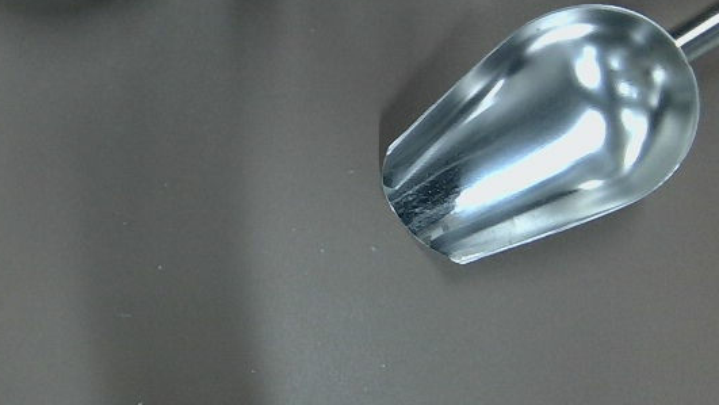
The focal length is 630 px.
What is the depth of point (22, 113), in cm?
33.3
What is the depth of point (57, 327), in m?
0.337
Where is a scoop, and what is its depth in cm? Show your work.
Pixel: (573, 121)
Edge pixels: (385, 190), (689, 68)
Size in pixels = sqrt((689 - 385)^2 + (190 - 68)^2) = 328 px
Real size: about 14.9 cm
Depth = focal length * real size / size in pixels = 630 * 14.9 / 328 = 28.6 cm
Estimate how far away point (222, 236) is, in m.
0.334
